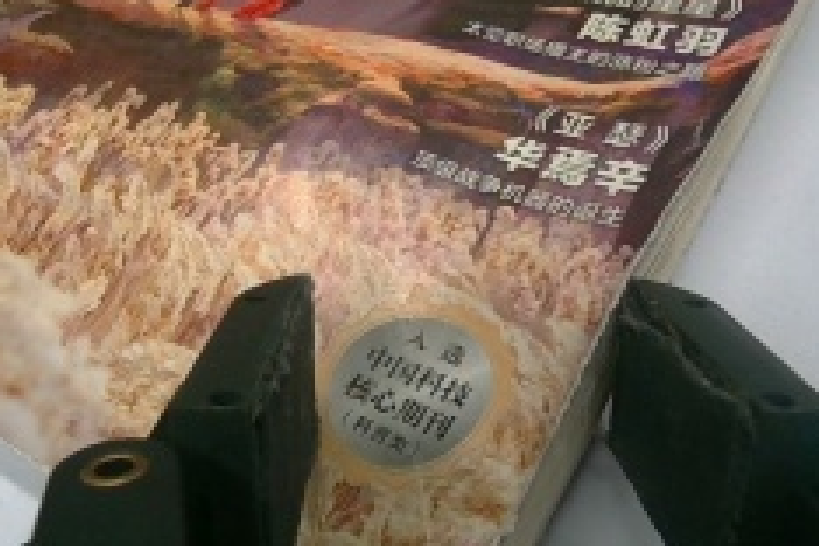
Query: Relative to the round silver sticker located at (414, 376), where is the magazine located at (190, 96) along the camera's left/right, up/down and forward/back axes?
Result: 3.9 cm to the left, 4.7 cm up, 4.2 cm forward.
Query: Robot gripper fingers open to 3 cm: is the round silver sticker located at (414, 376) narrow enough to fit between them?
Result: Yes.
